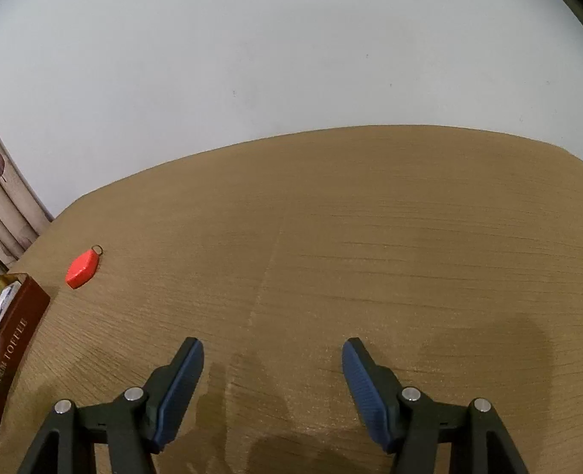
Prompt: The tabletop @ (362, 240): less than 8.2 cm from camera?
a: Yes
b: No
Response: b

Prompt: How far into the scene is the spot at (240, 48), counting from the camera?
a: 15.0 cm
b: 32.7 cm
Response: b

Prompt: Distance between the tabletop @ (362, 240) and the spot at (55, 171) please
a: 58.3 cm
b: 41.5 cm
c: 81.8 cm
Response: c

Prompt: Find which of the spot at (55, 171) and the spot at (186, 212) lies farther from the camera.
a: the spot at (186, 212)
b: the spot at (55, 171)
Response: b

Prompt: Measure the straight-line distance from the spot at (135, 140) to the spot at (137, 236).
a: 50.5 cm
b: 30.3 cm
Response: b

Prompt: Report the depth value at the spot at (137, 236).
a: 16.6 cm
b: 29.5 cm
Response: b

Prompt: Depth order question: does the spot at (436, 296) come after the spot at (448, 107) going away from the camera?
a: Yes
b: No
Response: b

